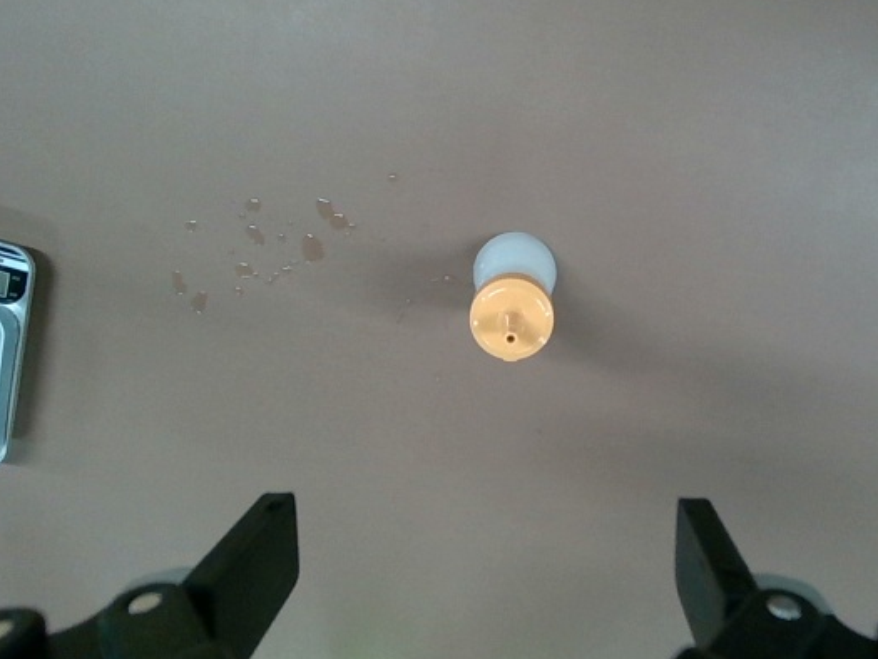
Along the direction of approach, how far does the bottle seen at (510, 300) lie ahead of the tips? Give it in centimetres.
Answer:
About 24.2cm along the axis.
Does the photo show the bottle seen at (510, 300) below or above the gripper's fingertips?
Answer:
In the photo, the bottle seen at (510, 300) is above the gripper's fingertips.
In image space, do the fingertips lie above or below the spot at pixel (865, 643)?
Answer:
In the image, the fingertips are above the spot at pixel (865, 643).
